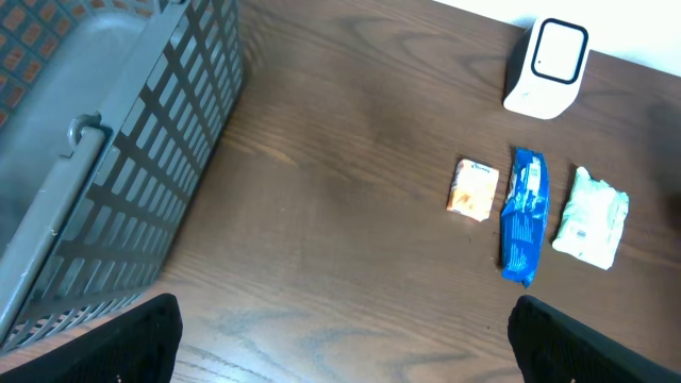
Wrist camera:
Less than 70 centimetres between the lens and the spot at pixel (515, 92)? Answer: Yes.
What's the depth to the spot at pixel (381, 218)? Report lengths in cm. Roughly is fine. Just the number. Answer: 47
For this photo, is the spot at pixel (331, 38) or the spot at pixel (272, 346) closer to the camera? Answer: spot at pixel (272, 346)
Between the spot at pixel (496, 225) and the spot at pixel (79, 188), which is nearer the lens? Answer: spot at pixel (79, 188)
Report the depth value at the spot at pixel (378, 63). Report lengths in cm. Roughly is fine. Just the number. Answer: 54
